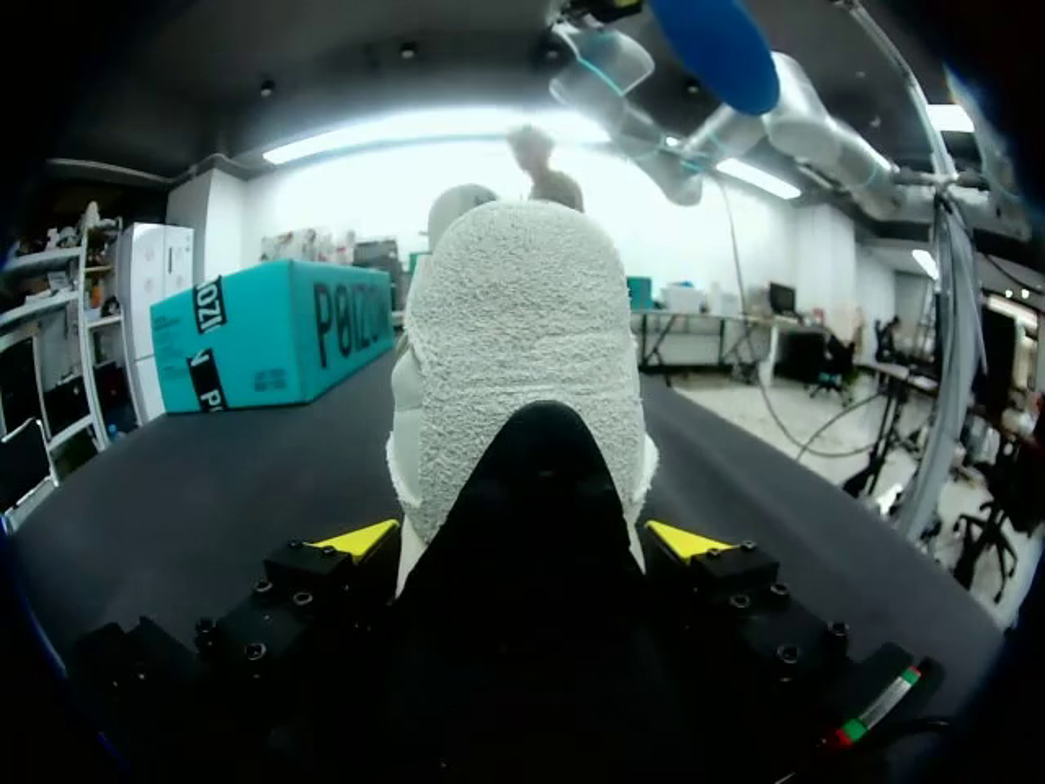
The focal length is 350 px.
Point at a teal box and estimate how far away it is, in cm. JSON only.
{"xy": [278, 334], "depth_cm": 29.0}
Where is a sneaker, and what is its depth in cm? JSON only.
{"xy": [523, 360], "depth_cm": 7.9}
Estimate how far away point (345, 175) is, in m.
2.525
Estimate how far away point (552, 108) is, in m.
2.251
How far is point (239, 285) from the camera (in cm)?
26.4
